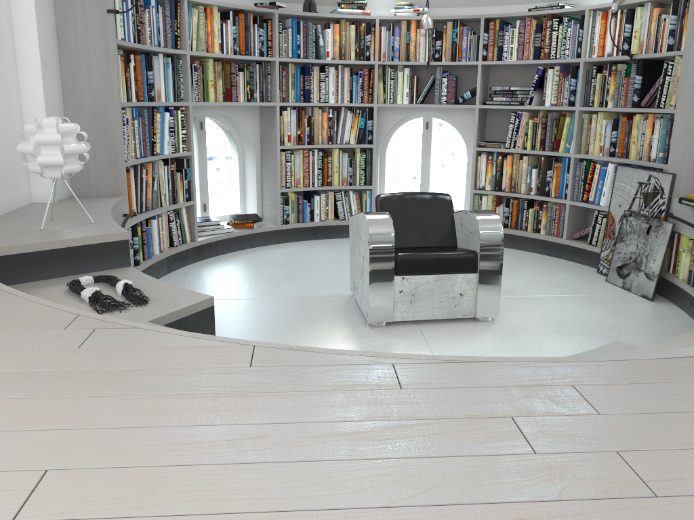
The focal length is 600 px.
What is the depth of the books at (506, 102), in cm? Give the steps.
Endpoints: (482, 103), (525, 102)
True span ≈ 38.6 cm
Span in the image = √((525 - 482)² + (103 - 102)²) = 43 px
Distance from the camera = focal length · true span / span in the image = 600 · 38.6 / 43 = 538.6 cm
